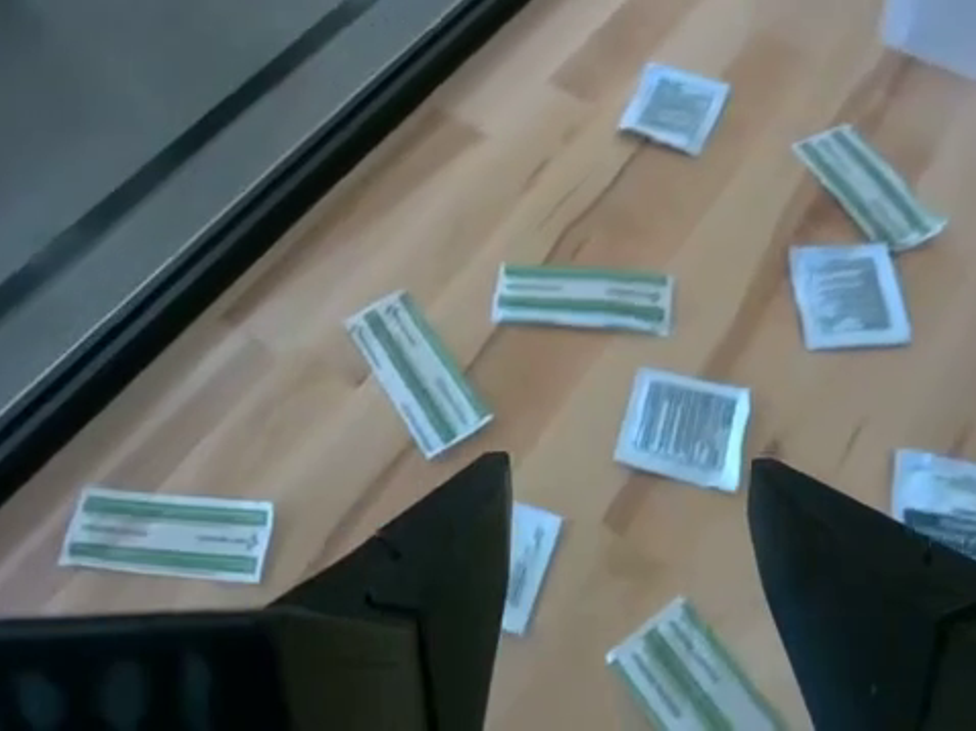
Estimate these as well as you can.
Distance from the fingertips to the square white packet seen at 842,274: 10.5 inches.
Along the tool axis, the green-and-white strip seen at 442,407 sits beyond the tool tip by 7.5 inches.
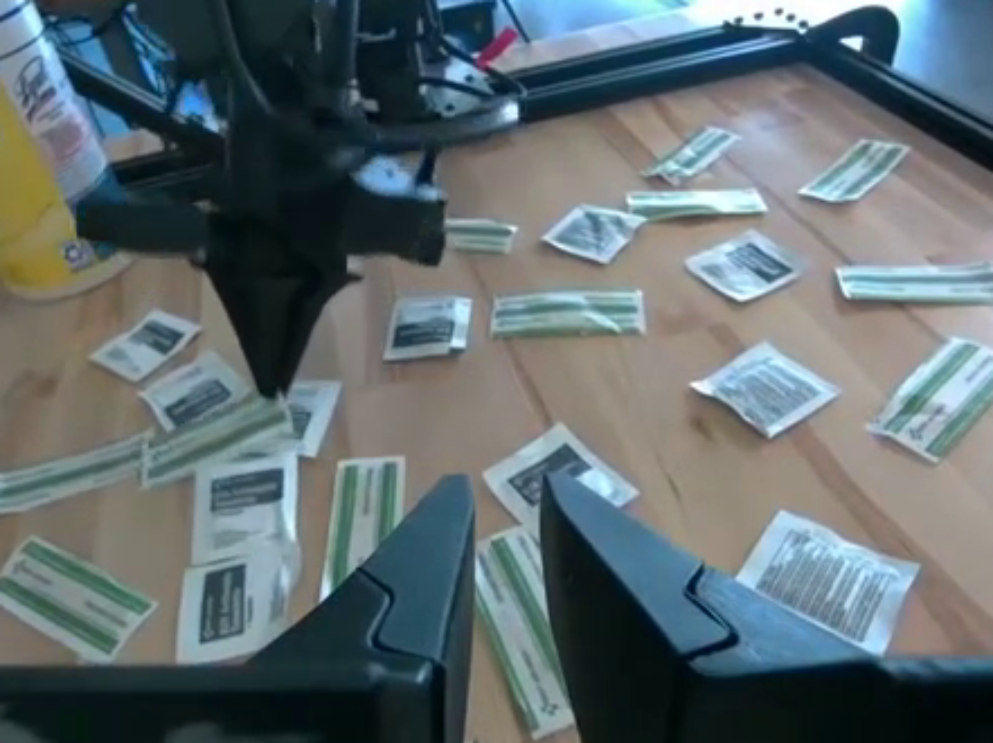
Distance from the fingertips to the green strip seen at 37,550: 13.4 inches.
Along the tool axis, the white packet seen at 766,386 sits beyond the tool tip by 10.1 inches.
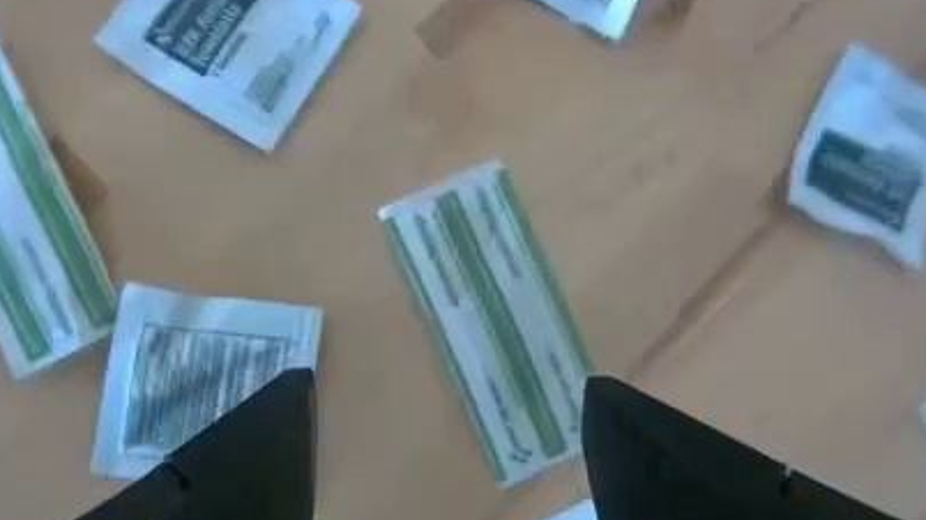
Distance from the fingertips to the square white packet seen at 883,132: 8.0 inches.
